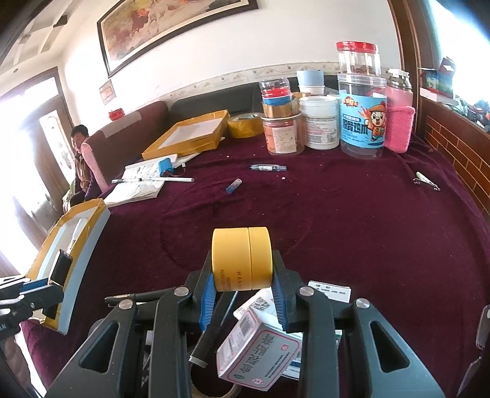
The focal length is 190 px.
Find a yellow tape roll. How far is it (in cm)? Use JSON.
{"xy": [242, 257], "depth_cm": 9.6}
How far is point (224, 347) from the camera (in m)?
0.101
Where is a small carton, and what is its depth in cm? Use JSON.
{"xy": [257, 349], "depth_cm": 8.0}
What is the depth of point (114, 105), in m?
1.779
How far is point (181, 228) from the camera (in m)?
0.264
